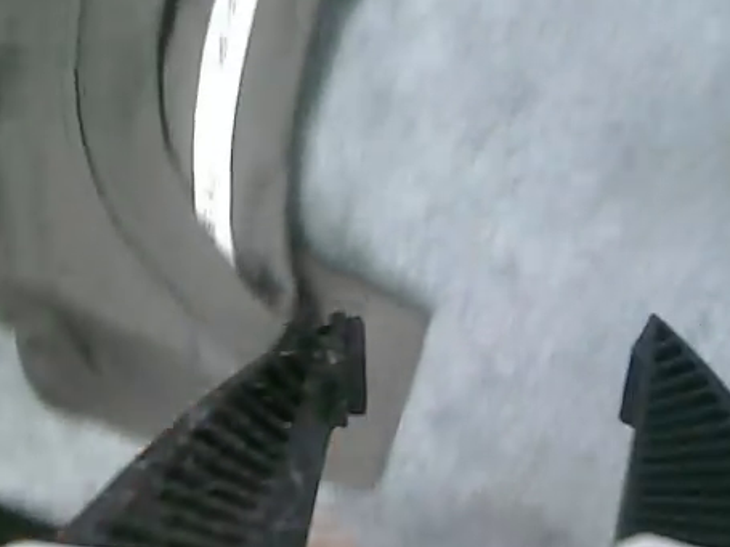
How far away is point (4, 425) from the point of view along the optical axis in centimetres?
25.7

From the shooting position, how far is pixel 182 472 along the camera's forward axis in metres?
0.094

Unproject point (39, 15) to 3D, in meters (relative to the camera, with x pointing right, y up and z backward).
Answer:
(-0.083, 0.066, -0.189)

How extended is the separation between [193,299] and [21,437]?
8.7cm

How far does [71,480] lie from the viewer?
0.267 metres

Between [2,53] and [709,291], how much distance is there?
204mm

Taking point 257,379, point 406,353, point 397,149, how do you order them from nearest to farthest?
point 257,379, point 397,149, point 406,353

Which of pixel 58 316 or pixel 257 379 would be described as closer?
pixel 257 379

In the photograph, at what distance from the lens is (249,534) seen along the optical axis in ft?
0.280

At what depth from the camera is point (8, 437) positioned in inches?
10.22

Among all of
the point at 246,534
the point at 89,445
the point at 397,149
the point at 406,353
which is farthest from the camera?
the point at 89,445

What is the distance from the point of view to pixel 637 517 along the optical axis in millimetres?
84

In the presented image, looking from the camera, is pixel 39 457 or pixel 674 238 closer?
pixel 674 238

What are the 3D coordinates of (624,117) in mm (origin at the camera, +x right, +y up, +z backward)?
(68, 40, -185)

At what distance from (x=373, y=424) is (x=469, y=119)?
108mm

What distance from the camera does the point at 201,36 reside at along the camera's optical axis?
7.34 inches

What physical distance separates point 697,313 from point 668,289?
0.040 feet

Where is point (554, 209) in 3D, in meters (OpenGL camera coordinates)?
(0.053, 0.018, -0.199)

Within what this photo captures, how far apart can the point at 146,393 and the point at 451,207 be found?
0.119m

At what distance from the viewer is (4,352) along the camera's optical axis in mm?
242

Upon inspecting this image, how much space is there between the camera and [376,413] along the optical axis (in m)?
0.241

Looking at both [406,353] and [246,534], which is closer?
[246,534]

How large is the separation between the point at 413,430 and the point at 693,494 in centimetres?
16.1
